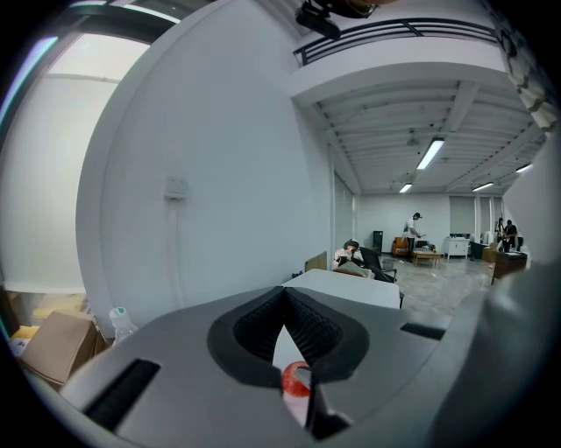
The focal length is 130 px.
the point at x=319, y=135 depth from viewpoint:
158.0 cm
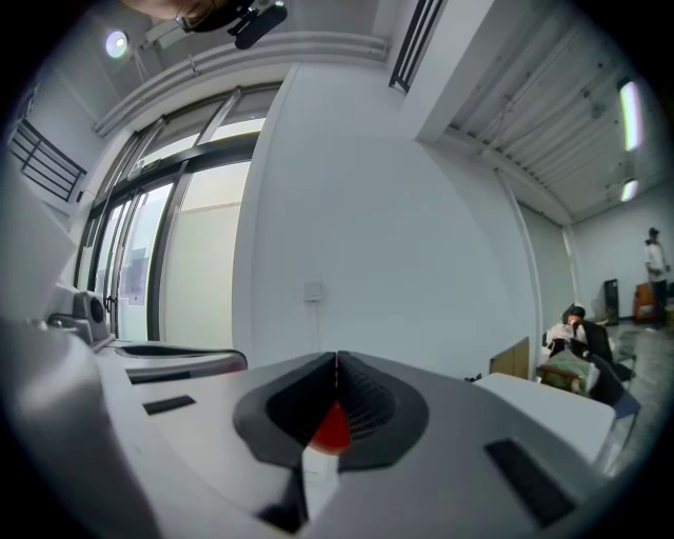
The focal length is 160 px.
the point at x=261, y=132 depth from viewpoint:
80.0 cm
